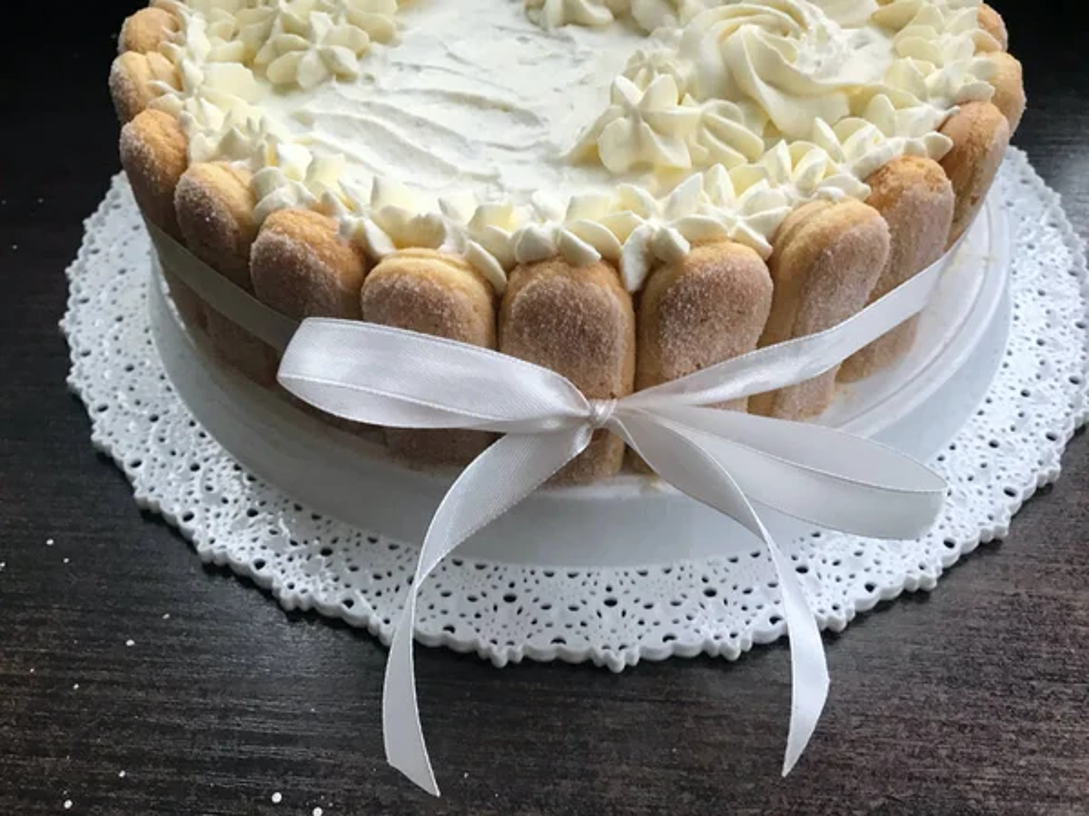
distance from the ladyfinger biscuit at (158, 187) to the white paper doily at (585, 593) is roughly 168 mm
